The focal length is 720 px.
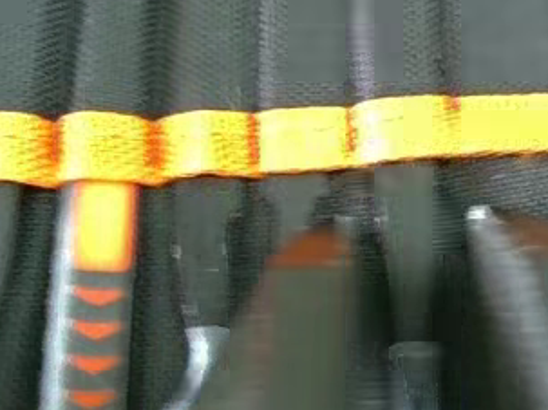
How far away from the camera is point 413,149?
0.099 metres

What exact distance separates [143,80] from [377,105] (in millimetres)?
34

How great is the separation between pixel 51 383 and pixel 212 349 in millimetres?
20

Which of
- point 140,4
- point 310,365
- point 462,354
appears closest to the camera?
point 310,365

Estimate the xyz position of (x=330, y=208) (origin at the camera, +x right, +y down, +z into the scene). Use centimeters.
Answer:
(0.8, 0.0, 9.9)

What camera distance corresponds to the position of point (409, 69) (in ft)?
0.339

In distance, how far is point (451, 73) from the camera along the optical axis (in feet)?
0.340

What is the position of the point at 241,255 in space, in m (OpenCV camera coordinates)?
(-0.004, 0.007, 0.099)

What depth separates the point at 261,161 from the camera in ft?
0.335

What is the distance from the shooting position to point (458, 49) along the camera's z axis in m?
0.105

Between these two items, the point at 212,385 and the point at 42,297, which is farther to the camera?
the point at 42,297

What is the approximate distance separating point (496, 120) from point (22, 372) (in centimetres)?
7.3

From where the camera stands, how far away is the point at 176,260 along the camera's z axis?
0.100m

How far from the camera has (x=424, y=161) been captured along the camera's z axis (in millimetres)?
100

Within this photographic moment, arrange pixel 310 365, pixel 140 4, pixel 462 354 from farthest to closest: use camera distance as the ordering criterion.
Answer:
pixel 140 4, pixel 462 354, pixel 310 365

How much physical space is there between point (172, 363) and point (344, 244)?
28mm

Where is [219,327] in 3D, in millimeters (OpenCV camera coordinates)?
(-7, 16, 95)

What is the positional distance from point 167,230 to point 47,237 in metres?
0.016

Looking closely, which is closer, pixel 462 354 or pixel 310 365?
pixel 310 365

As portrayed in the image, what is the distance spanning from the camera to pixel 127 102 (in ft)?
0.343

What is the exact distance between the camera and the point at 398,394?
9.1 centimetres

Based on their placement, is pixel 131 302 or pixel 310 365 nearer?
pixel 310 365
